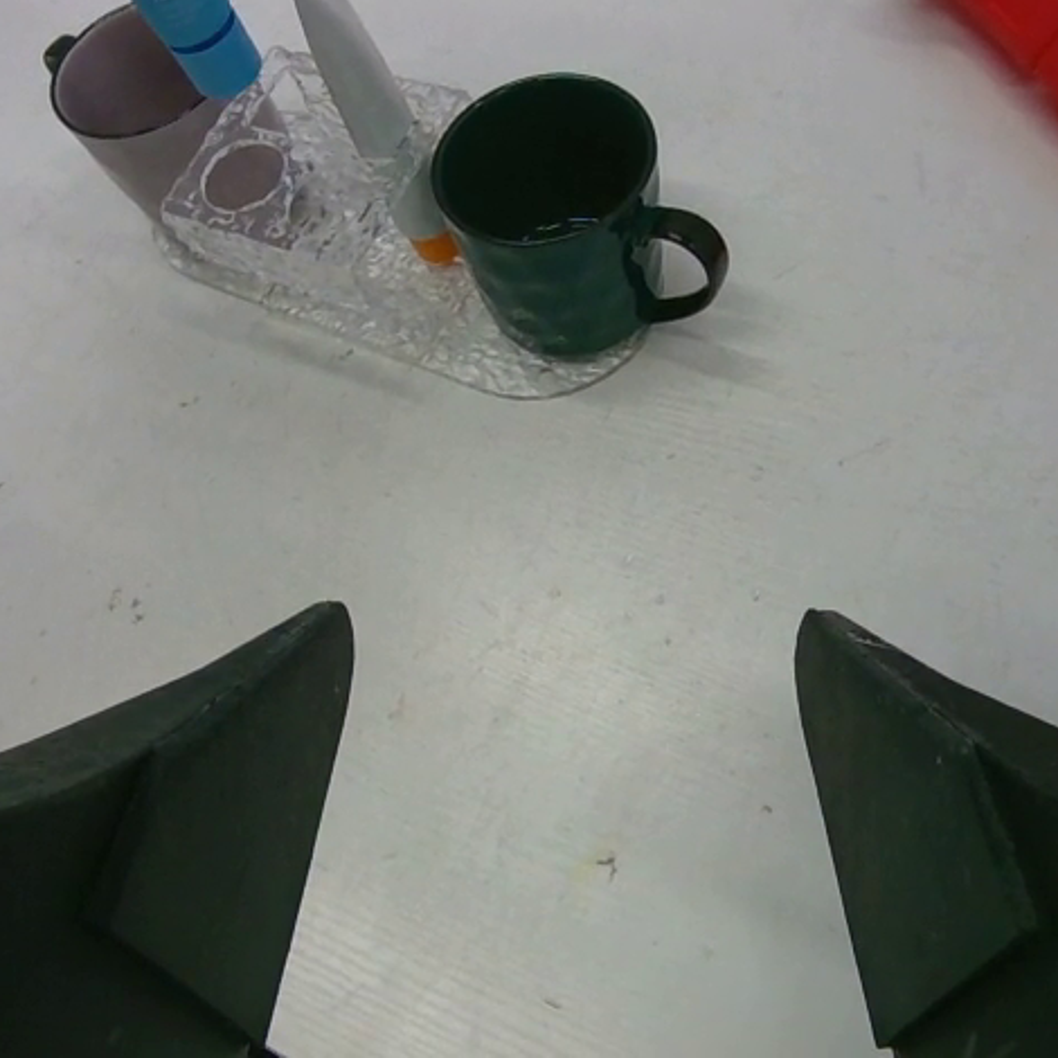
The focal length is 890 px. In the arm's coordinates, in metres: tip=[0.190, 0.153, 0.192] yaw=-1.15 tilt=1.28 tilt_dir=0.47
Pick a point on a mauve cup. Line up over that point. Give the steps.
Mauve cup: at (109, 102)
Spot straight below the gripper: (660, 775)
Gap right in the image ≈ -0.251 m
Gap up in the image ≈ 0.311 m
Image right, in the arm's axes = (cos(yaw), sin(yaw)) = (cos(-1.15), sin(-1.15)) = (0.408, -0.913)
Image up, in the arm's axes = (-sin(yaw), cos(yaw)) = (0.913, 0.408)
Move = gap right × image right + gap up × image up = -0.251 × (0.408, -0.913) + 0.311 × (0.913, 0.408) = (0.182, 0.356) m
Target = tip + move = (0.190, 0.153) + (0.182, 0.356) = (0.372, 0.509) m
Distance to move = √(0.182² + 0.356²) = 0.400 m
Lined up to begin with (within 0.02 m)? 0.400 ≥ 0.02, so no
